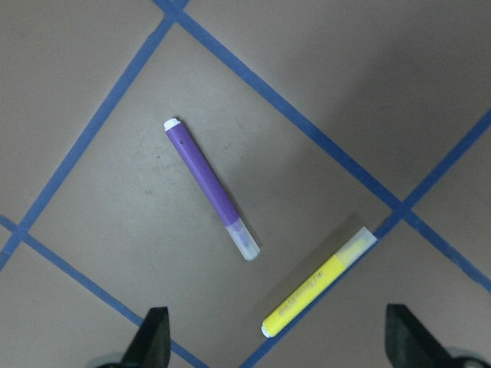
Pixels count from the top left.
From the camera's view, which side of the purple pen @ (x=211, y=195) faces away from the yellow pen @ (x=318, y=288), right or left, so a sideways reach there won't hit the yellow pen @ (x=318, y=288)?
left
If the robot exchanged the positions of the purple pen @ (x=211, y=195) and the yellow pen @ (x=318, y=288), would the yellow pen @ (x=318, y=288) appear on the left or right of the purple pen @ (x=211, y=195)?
left
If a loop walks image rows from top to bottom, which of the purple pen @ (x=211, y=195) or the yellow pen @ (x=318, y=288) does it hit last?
the yellow pen
